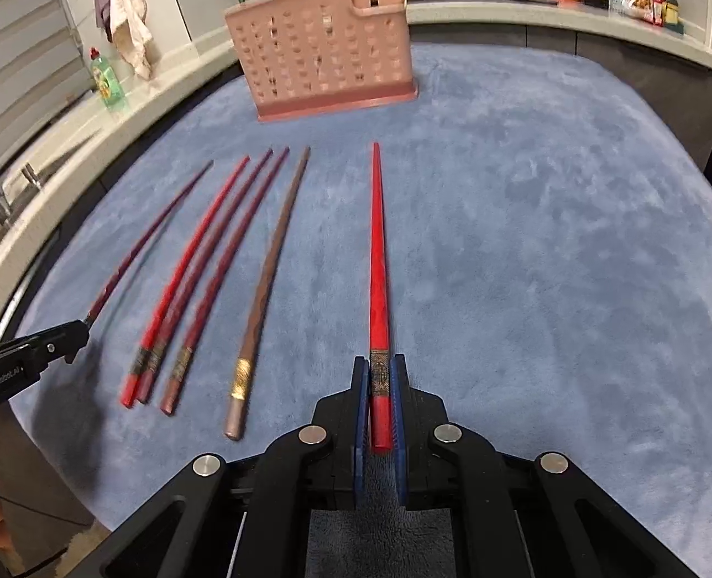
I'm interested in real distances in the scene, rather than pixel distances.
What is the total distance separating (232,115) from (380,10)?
9.93 inches

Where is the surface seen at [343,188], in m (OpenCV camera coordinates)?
(-0.010, -0.072, 0.239)

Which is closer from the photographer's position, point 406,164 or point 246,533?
point 246,533

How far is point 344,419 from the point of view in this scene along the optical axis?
84 mm

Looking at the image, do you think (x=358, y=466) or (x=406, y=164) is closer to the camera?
(x=358, y=466)

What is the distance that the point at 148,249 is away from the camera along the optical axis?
252 millimetres

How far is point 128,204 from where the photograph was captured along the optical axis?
1.057 feet

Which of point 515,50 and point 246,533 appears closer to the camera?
point 246,533

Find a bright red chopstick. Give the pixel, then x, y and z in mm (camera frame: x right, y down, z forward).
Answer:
[378,266], at (12, -12, 176)

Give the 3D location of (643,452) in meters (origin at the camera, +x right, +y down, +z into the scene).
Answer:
(0.121, 0.071, 0.094)

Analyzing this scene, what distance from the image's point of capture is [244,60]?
29.7cm

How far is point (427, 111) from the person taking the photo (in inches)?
11.54

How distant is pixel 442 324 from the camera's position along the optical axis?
0.158 metres

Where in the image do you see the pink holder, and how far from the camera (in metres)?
(323, 59), 0.287 metres

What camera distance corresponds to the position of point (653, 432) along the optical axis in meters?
0.097

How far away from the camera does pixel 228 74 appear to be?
662 millimetres

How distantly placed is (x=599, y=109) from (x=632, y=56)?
53.8 cm

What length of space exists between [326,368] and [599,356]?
0.424 ft
